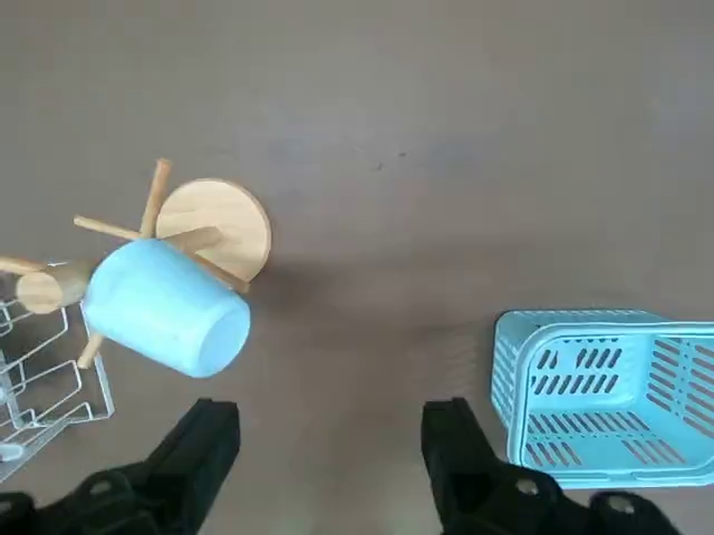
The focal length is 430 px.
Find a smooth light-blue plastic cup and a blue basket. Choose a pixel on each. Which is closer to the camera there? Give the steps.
Smooth light-blue plastic cup: pixel (152, 300), depth ≈ 26.8 cm
Blue basket: pixel (604, 392), depth ≈ 65.1 cm
Depths: 26.8 < 65.1
Closer to the camera: smooth light-blue plastic cup
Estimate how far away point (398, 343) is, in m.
0.622
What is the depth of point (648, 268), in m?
0.618
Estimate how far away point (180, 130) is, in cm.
55.2
